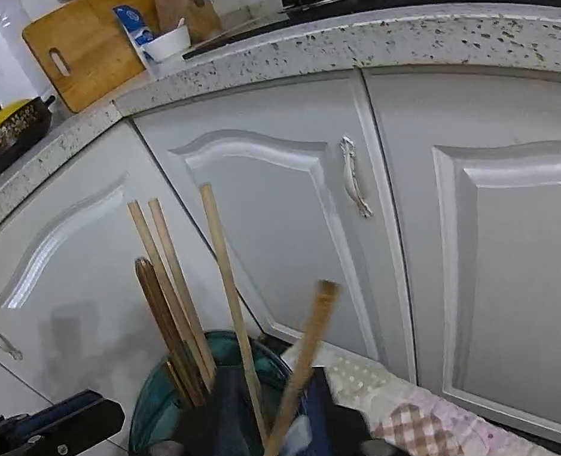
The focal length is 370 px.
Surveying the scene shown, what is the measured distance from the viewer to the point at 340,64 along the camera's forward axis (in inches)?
12.05

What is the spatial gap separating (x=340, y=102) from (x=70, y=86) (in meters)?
0.711

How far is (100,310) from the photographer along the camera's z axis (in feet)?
2.018

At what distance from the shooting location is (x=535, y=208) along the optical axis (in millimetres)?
296

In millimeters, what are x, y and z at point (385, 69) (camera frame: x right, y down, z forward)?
(96, -149, 309)

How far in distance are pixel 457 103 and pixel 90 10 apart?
2.919 feet

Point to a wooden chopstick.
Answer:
(302, 370)

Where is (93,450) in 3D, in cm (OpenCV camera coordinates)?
(-39.9, 45.7, 60.1)

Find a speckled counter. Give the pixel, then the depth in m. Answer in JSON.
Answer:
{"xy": [440, 35], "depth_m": 0.234}

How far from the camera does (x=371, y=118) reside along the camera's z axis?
35.6 centimetres

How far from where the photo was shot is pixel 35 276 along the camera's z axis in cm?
51.1

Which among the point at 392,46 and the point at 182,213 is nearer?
the point at 392,46

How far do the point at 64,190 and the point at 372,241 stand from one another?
0.486 meters

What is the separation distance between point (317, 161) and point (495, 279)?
0.256 meters

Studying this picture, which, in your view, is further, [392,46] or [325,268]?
[325,268]

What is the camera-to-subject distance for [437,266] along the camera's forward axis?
0.435 m

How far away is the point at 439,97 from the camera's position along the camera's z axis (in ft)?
0.967

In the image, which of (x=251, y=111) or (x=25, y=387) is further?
(x=25, y=387)

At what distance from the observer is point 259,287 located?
799mm

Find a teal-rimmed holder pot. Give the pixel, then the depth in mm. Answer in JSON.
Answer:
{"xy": [147, 412], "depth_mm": 203}
